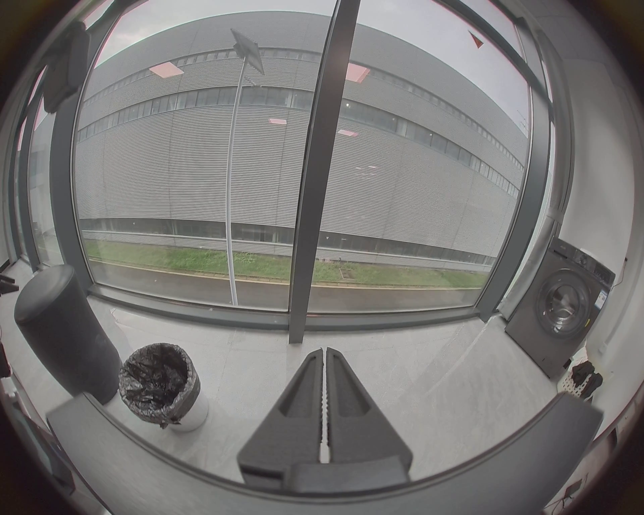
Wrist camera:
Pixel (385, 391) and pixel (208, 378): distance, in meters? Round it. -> My estimate is 0.70 m.
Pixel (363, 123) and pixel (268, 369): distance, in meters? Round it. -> My estimate is 1.02 m.
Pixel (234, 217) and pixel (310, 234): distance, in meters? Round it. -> My estimate is 0.33 m.
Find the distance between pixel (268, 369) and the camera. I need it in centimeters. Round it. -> 61 cm.
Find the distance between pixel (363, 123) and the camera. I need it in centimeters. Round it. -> I'd estimate 54 cm.
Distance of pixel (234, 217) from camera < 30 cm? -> Nope.
